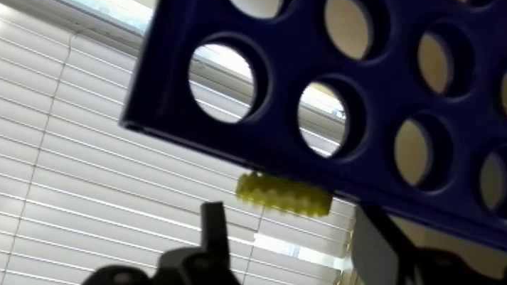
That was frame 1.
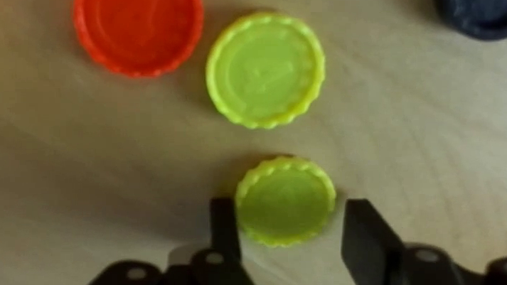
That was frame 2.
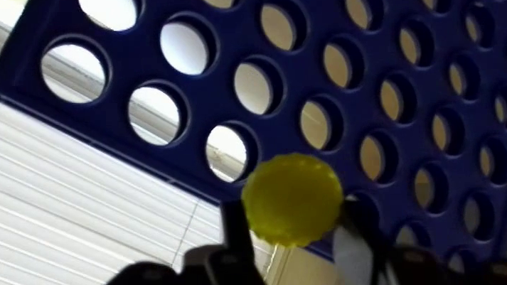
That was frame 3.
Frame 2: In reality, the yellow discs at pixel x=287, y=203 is 32 mm wide.
